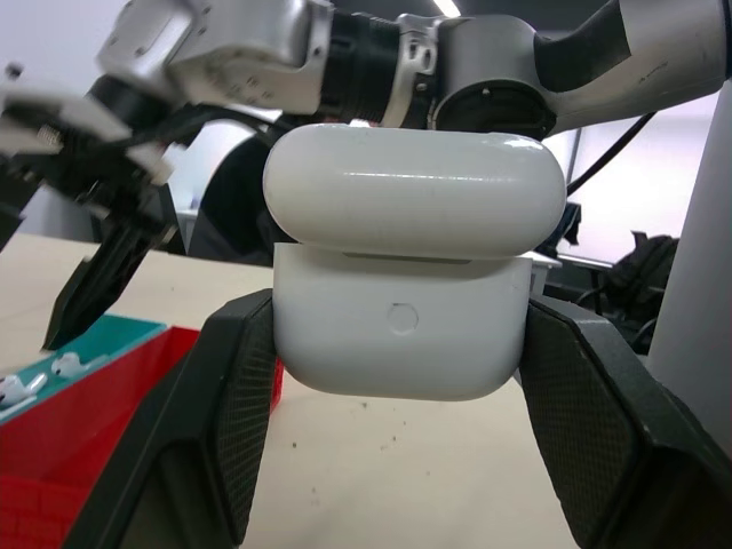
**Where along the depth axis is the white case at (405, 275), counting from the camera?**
0.084 meters.

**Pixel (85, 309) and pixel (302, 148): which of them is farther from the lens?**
Pixel (85, 309).

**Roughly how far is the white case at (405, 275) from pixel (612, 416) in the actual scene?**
0.040 meters.

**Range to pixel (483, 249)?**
0.077 meters.

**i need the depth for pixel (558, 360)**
0.077 meters.

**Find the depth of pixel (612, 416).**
0.062 meters.

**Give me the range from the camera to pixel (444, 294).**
0.083 meters.

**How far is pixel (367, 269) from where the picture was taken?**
0.084 meters.

